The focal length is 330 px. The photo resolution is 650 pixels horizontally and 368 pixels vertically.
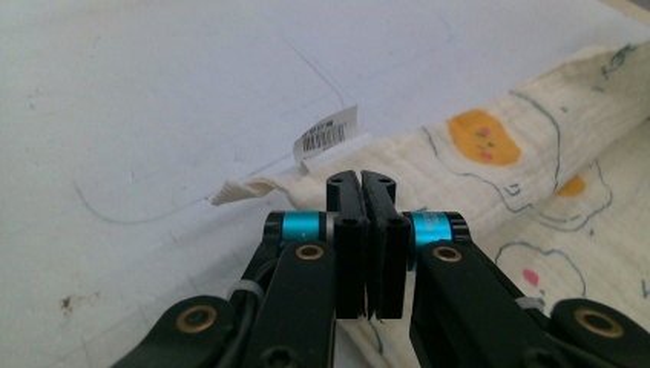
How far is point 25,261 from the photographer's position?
12.9cm

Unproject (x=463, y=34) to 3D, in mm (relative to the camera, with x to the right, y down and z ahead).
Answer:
(112, -121, 268)

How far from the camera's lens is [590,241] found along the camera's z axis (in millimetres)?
172

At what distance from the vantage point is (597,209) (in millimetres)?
184

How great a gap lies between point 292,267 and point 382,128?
0.470 ft

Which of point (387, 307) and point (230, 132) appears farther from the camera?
point (230, 132)

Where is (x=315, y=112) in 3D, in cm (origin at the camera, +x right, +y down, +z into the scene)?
(-0.6, -4.2, 19.5)

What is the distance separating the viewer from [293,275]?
64mm

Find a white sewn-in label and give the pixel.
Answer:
(328, 138)

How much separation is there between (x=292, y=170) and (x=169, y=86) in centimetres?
9.0

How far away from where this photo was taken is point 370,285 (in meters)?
0.085

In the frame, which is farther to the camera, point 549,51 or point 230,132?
point 549,51

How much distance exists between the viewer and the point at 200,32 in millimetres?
221

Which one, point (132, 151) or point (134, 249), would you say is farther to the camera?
point (132, 151)

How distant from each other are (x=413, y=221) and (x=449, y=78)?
181mm

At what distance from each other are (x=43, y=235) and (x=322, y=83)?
6.30 inches

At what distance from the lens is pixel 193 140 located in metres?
0.171

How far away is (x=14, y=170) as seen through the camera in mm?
149
